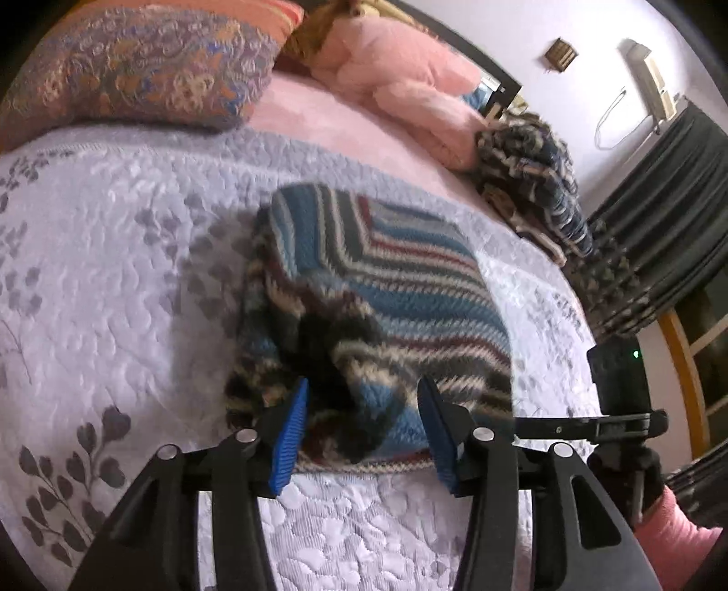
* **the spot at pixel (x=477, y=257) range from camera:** 47.2 cm
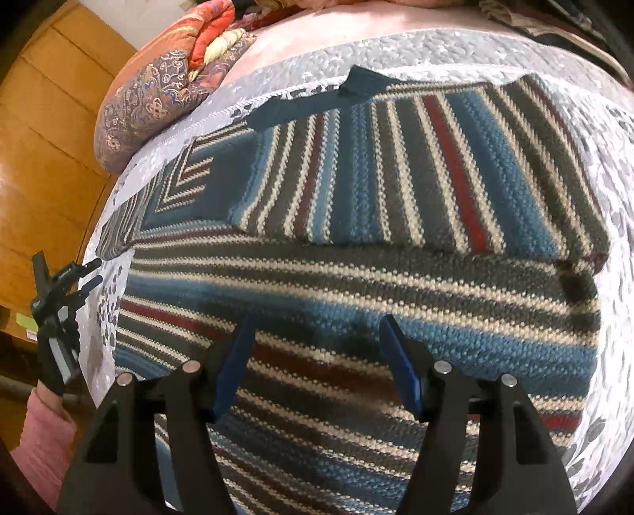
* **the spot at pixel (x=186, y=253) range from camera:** 23.6 cm
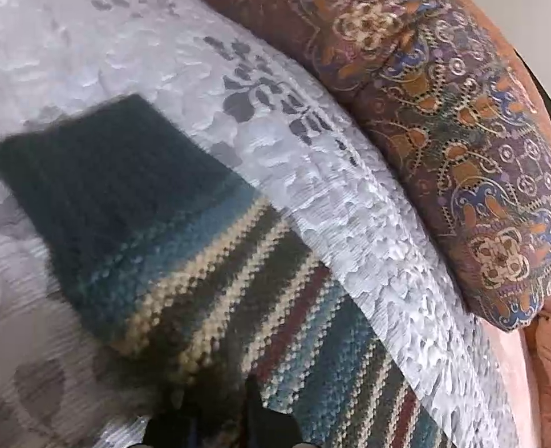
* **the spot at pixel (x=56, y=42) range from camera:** 16.9 cm
